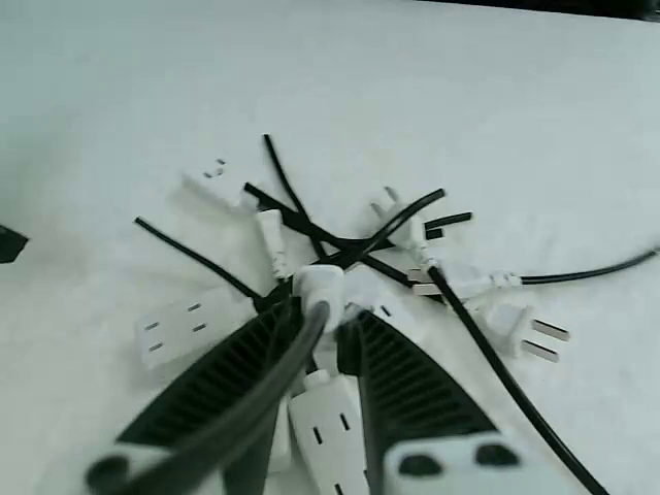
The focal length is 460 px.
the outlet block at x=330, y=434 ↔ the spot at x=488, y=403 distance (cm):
7.0
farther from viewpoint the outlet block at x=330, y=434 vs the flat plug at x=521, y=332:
flat plug
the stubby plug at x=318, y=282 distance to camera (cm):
13.3
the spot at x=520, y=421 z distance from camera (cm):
19.5
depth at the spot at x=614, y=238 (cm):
24.2
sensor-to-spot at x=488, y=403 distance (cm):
20.0
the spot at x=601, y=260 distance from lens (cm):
23.5
